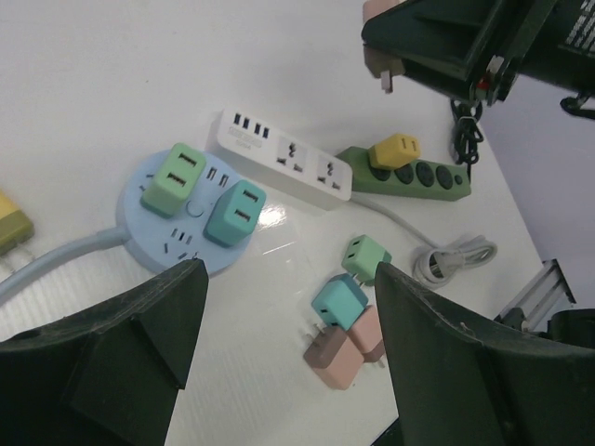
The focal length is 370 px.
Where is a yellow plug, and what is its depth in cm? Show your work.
Location: (400, 149)
Edge pixels: (371, 164), (417, 141)
Size in pixels = √((417 - 371)² + (164 - 141)²) = 51 px
Real size ≈ 5.8 cm
Depth = focal length × real size / size in pixels = 370 × 5.8 / 51 = 42.1 cm
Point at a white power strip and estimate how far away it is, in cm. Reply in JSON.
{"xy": [267, 155], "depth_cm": 34.9}
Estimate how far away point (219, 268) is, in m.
0.29
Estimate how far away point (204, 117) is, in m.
0.36
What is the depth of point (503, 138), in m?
0.71
